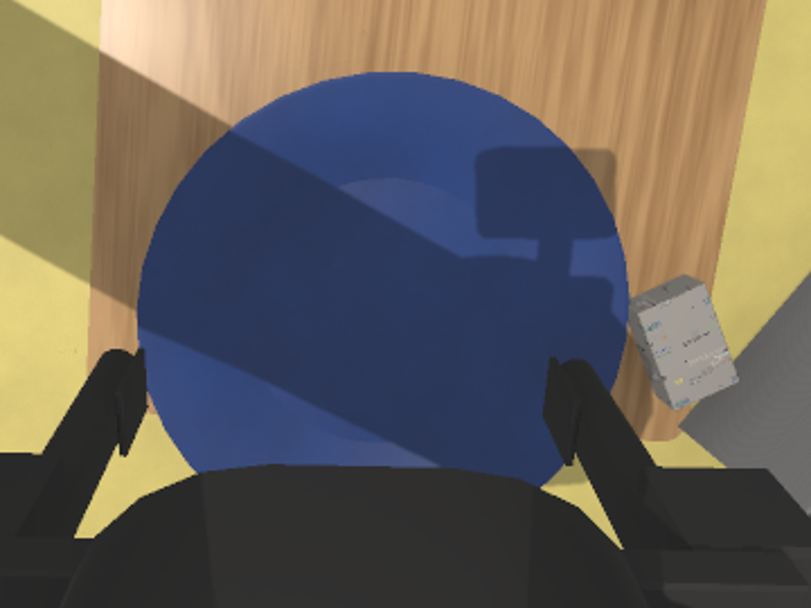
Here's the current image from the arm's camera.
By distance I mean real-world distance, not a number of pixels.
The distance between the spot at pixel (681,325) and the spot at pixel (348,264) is 0.189 m.
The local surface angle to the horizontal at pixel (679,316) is 0 deg.
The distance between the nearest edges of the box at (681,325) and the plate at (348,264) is 0.005 m.
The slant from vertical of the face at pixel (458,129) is 70 deg.
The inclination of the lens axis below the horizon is 71 deg.
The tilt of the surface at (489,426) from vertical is 73 deg.
